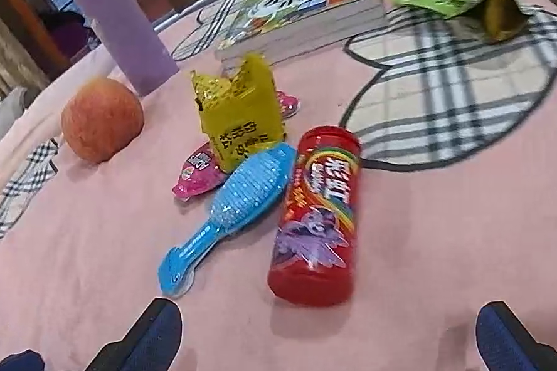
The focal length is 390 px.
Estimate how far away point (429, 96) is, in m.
0.222
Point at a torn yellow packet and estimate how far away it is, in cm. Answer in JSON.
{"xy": [240, 116], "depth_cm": 22.0}
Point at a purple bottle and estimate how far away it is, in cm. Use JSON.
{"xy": [118, 25], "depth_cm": 36.9}
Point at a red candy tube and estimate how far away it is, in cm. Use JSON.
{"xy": [318, 216], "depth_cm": 15.9}
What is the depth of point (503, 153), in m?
0.175
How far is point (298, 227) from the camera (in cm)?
15.7
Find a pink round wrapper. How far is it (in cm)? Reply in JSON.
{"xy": [197, 166], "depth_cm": 24.3}
